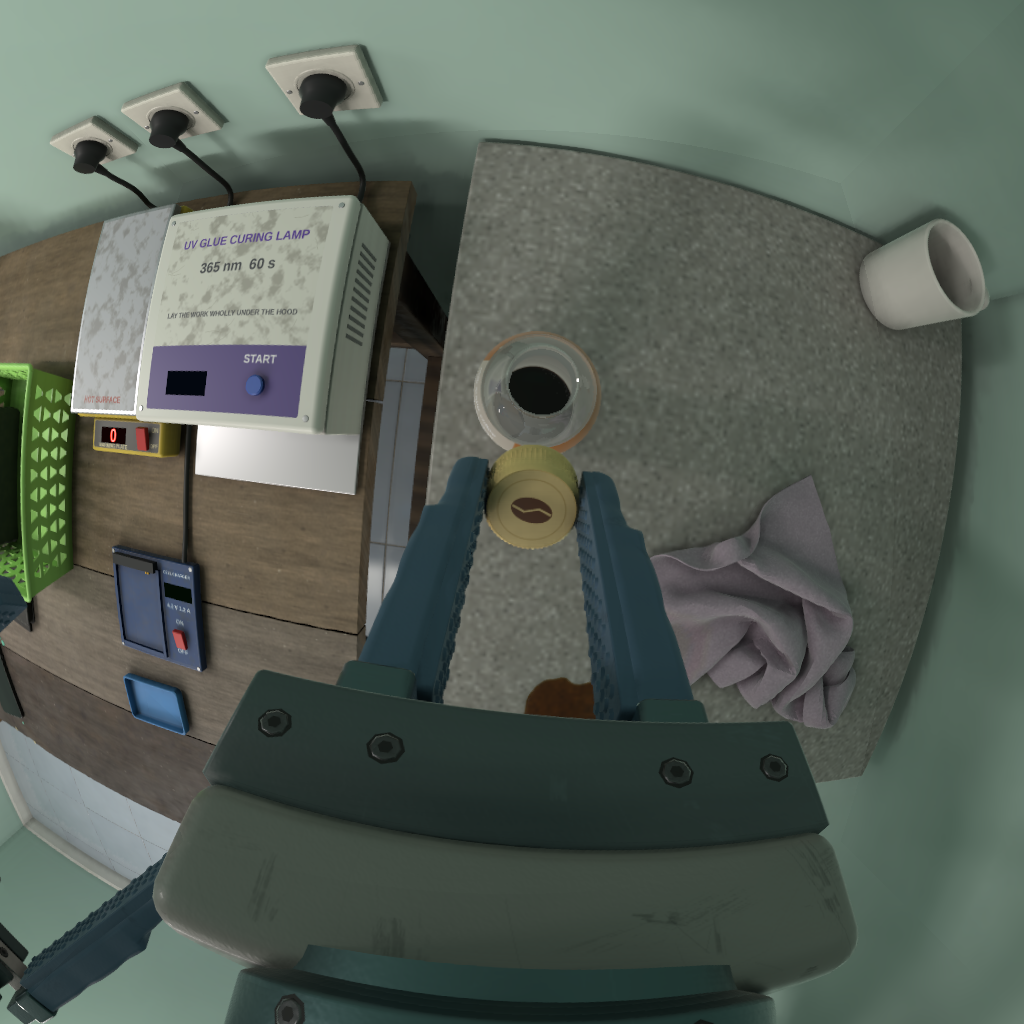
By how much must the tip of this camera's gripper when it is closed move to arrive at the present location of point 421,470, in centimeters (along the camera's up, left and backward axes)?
(7.3, 18.5, -77.6)

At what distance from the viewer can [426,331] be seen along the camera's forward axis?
676 mm

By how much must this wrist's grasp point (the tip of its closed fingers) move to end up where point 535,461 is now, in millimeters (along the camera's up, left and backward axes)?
(7, 0, 19)

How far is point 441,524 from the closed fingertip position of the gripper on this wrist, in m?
0.054

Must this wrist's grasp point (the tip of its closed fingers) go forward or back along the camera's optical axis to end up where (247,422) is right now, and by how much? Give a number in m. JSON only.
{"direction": "forward", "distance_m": 0.126}

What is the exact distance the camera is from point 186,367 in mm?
288

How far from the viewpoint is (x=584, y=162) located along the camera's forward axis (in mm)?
314

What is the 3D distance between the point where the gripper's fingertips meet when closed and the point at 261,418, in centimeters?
22.2

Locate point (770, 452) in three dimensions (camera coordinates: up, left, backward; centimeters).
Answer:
(4.7, -20.5, -34.6)

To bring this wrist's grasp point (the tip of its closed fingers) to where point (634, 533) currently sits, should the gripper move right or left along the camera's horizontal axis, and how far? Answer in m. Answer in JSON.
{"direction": "right", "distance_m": 0.026}

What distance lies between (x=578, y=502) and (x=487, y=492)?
0.095 feet

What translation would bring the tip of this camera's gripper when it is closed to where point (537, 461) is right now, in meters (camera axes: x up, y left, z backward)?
(0.007, -0.001, 0.018)

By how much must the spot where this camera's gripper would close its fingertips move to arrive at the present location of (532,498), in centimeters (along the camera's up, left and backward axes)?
(-0.5, 0.1, 1.6)

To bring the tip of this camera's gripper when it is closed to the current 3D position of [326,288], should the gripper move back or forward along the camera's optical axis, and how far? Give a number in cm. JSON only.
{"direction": "forward", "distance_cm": 11.2}

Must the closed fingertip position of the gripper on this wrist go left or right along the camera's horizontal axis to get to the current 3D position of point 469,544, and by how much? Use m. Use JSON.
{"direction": "left", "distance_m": 0.018}

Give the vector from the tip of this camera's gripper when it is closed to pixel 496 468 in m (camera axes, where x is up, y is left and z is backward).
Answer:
(0.005, 0.012, 0.010)

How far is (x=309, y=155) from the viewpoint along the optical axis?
1.106ft

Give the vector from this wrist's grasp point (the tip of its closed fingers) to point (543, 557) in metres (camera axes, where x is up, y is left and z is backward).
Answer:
(-0.043, -0.016, -0.193)

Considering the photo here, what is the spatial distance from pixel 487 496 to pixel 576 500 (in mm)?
28

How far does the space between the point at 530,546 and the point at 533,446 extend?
33 millimetres
